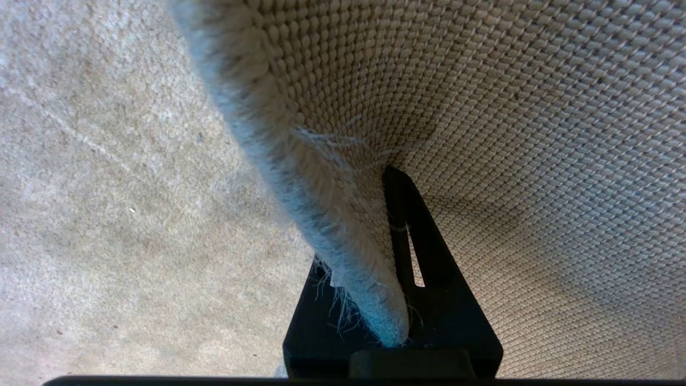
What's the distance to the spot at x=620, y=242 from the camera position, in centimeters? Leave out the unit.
15.5
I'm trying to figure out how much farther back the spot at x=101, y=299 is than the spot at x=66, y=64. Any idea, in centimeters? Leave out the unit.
12.3
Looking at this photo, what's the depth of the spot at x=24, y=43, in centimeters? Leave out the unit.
14.8
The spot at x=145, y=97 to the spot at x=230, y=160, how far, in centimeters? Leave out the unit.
5.0
